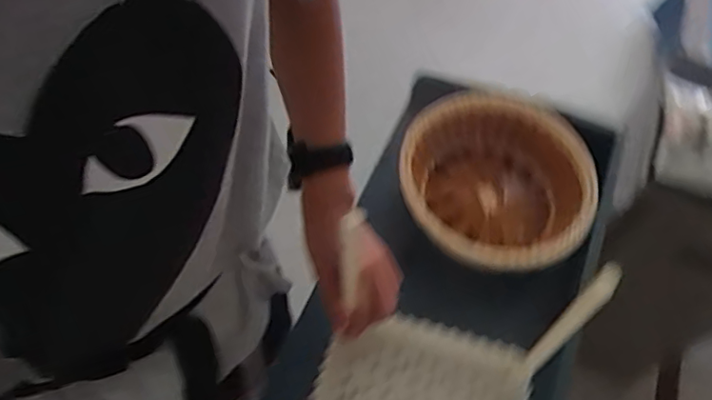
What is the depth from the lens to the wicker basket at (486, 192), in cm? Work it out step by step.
Edge pixels: (399, 181), (598, 181)
Real size across the view ≈ 25.3 cm
Size in pixels = 598 - 399 = 199 px
Focal length ≈ 590 px
Depth = focal length * real size / size in pixels = 590 * 25.3 / 199 = 75.0 cm
